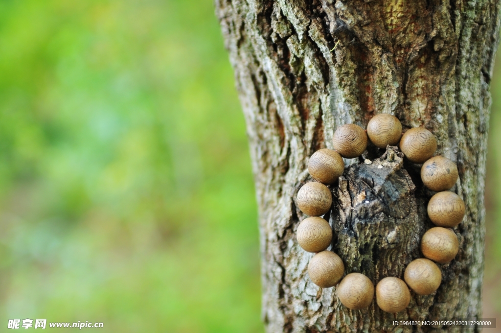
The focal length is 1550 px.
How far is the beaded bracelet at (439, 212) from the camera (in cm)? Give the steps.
Endpoints: (385, 112), (386, 312)
Real span ~ 11.2 cm
Span in the image = sqrt((386 - 385)**2 + (312 - 112)**2) = 200 px
Distance = focal length * real span / span in the image = 1550 * 11.2 / 200 = 86.8 cm
